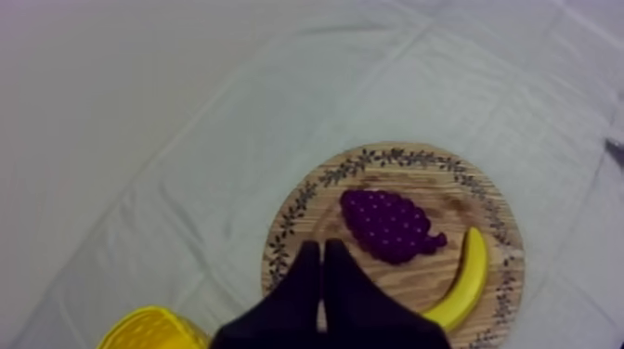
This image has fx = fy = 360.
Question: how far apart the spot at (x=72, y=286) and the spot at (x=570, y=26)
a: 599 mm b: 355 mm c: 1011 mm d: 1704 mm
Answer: c

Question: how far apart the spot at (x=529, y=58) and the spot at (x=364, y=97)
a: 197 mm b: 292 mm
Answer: b

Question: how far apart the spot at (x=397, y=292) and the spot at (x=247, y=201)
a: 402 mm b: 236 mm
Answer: b

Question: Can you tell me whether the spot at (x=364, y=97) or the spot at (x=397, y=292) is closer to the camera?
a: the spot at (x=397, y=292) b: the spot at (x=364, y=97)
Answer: a

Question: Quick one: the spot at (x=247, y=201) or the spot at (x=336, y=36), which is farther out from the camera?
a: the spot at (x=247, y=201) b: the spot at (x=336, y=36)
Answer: b

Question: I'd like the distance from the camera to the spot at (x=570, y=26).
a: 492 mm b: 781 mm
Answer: a

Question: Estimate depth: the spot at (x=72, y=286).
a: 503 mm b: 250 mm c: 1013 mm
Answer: a

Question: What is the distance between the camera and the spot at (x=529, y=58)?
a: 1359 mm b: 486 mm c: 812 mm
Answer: b

